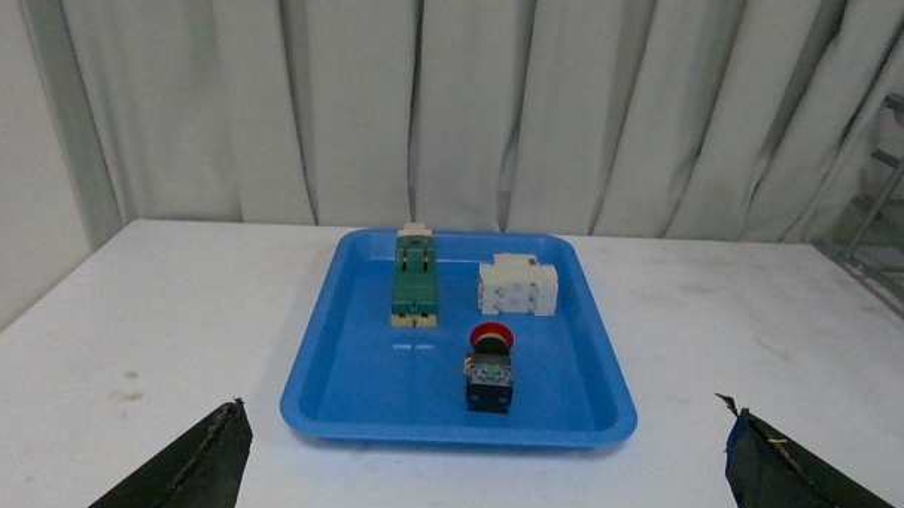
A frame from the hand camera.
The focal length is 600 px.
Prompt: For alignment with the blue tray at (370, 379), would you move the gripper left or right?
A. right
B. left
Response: B

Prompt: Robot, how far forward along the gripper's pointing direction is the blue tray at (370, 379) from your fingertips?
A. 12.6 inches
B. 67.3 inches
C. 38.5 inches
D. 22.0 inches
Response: A

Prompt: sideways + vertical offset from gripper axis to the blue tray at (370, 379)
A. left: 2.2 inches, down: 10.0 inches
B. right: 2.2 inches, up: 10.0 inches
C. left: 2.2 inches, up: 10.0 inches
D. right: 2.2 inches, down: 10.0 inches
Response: A

